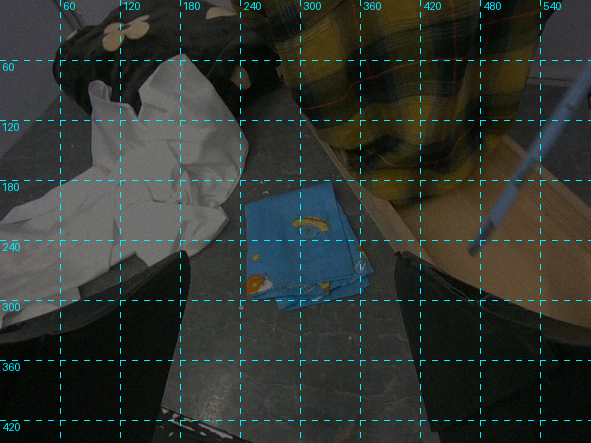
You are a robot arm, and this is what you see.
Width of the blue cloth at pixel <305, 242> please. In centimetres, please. 17 cm
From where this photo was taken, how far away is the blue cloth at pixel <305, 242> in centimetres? 54 cm
